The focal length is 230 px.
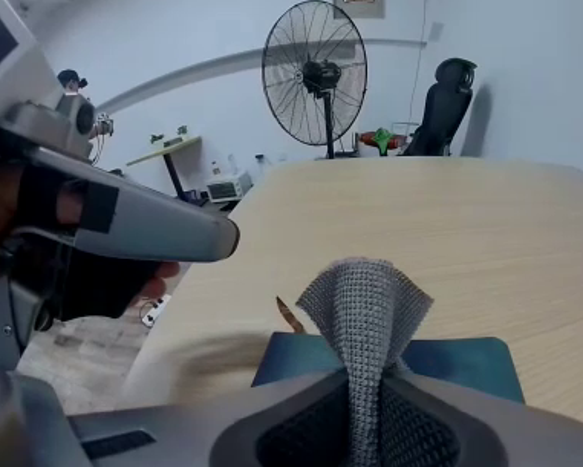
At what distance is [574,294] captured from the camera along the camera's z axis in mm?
100

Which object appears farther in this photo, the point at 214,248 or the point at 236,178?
the point at 236,178

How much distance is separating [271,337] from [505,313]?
0.173 metres

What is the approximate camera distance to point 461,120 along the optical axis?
1.152 m

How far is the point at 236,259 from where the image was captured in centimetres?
26.2

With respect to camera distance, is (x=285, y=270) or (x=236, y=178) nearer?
(x=285, y=270)

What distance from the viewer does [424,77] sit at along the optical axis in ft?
5.438

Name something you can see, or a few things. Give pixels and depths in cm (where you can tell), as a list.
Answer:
- office chair (444, 104): 102.0 cm
- standing fan (322, 69)
- grey knitted cloth (363, 311): 8.4 cm
- notebook (462, 363): 8.5 cm

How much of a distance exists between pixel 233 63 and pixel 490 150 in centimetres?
243.9

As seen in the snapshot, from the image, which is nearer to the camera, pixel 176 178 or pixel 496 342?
pixel 496 342

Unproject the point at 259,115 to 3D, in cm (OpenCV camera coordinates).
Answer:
(-37.8, -122.7, 241.0)

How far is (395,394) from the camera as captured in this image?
60 mm

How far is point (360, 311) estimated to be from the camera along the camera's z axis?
84mm

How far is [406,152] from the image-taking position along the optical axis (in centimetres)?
143.7

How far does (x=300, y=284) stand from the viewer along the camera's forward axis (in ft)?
0.671

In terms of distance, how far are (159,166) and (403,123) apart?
2831mm

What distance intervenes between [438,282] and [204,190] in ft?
10.279

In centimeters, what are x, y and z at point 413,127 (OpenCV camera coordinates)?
(113.3, -107.5, 197.0)
